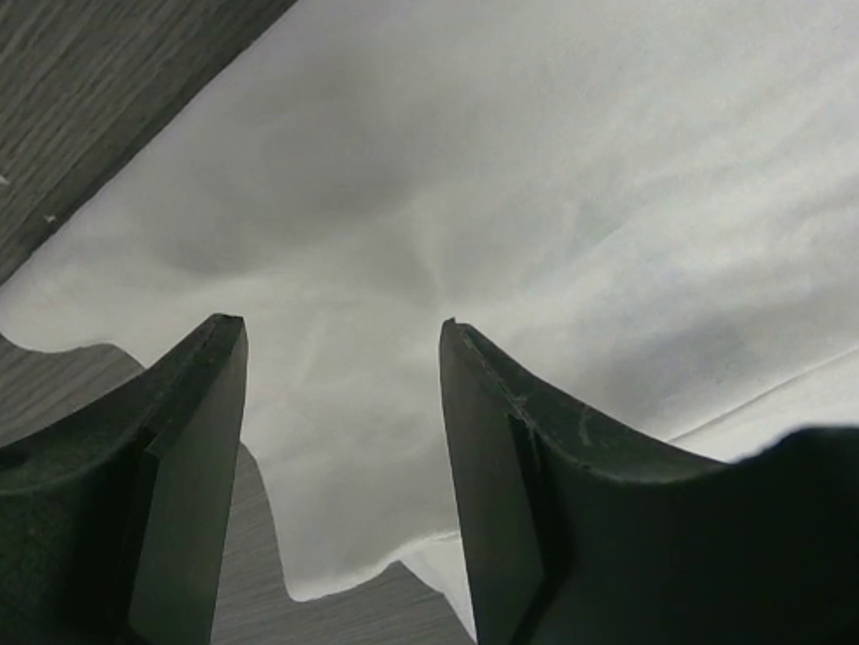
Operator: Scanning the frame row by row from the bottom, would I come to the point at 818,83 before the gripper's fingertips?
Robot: no
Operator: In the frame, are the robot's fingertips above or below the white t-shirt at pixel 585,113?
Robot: below
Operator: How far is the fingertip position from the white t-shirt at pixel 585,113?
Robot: 6.7 centimetres
